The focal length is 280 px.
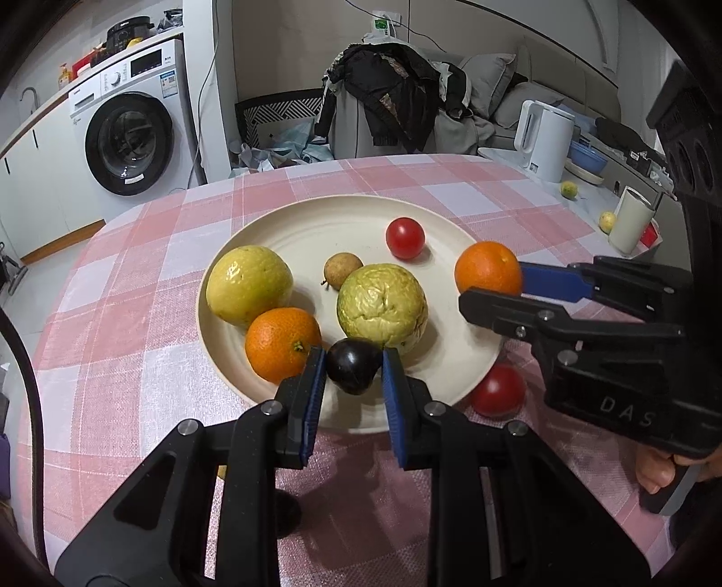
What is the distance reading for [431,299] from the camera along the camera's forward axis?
22.0cm

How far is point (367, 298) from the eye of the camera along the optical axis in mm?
156

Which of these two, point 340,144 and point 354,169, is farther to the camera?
point 340,144

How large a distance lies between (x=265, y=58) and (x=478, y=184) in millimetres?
2060

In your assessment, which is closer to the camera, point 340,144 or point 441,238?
point 441,238

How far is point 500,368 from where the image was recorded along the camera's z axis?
14.8 cm

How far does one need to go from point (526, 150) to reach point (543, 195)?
1.774ft

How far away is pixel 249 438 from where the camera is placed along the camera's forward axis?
62 mm

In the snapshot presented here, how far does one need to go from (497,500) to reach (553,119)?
1.025 m

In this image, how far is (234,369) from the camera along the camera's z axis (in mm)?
157

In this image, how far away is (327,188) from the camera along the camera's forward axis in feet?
1.216

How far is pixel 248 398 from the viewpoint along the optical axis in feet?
0.428

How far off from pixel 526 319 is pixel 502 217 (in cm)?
27.4

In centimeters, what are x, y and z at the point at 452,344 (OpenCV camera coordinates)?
(7.1, 4.4, 18.8)

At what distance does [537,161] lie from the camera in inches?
29.26

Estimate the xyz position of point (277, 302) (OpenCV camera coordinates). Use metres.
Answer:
(-0.050, 0.013, 0.177)

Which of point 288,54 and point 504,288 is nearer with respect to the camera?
point 504,288

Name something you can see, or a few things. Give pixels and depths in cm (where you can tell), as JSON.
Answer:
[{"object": "smooth yellow guava", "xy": [248, 285], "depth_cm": 16.6}, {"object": "pink checked tablecloth", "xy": [136, 316], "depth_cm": 20.4}, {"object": "small brown longan", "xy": [343, 270]}, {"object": "wrinkled green-yellow guava", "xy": [383, 307], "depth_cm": 15.2}, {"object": "dark plum", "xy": [352, 368], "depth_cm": 12.2}, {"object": "cherry tomato", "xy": [405, 238], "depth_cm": 23.5}]
